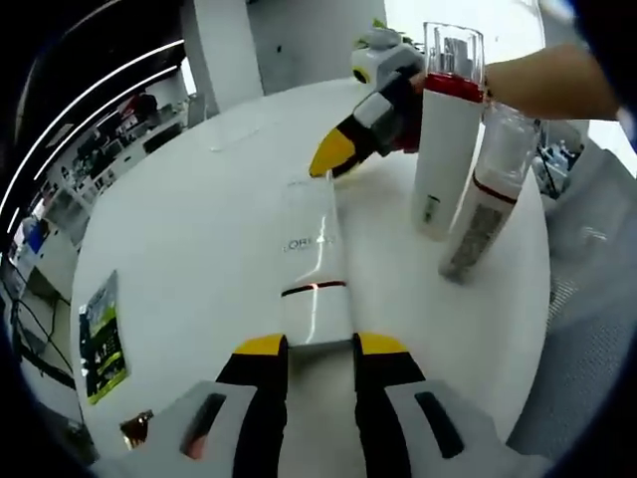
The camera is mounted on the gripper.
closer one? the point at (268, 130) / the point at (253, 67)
point at (268, 130)
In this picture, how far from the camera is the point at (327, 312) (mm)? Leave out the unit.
110
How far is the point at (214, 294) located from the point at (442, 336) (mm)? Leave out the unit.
174
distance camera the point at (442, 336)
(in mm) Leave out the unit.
112
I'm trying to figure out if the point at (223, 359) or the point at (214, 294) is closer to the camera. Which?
point at (223, 359)
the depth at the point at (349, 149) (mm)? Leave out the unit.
177
